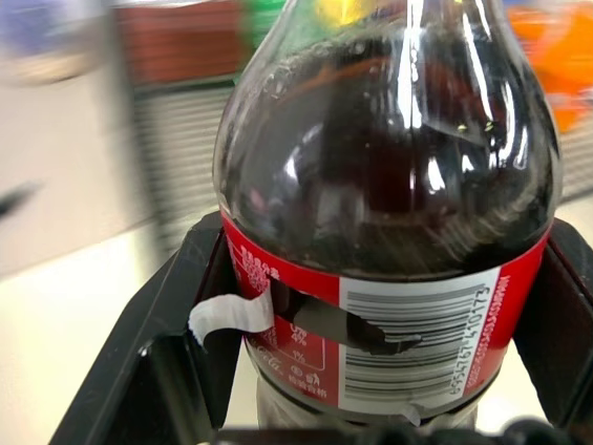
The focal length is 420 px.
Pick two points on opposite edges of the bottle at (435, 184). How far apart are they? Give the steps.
Real size ≈ 5.4 cm
Endpoints: (215, 184), (559, 184)
Size in pixels = 559 - 215 = 344 px
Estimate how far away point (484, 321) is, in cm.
6.3
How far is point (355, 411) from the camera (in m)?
0.070
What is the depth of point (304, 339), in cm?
6.4
